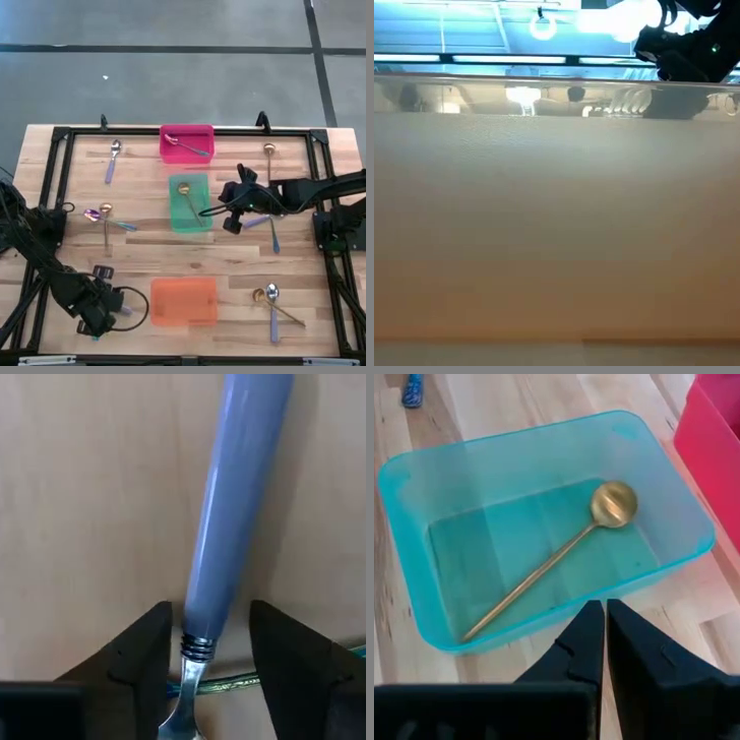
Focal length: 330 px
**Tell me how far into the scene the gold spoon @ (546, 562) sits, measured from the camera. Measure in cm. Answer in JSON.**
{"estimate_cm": 25.7}

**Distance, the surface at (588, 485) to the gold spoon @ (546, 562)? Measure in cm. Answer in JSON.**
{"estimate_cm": 8.6}

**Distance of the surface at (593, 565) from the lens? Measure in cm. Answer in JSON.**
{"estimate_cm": 26.4}

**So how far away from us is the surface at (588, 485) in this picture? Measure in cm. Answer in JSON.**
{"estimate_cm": 29.5}

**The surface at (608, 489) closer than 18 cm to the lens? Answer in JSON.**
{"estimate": false}

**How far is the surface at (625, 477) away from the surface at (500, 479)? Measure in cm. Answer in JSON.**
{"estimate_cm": 10.4}

